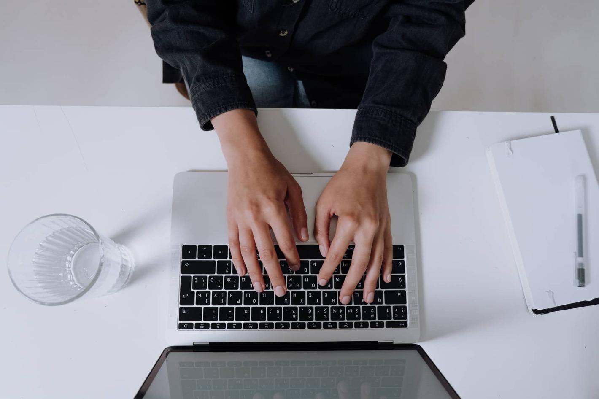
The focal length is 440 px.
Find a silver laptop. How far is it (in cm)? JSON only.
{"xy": [303, 299], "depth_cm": 52.1}
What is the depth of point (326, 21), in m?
0.631
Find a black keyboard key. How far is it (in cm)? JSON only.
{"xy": [198, 267], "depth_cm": 52.6}
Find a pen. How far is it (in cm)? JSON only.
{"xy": [580, 230], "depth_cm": 54.5}
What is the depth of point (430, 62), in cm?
57.2
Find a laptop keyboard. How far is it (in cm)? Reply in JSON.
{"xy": [290, 310], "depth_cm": 51.9}
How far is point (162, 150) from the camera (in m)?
0.576
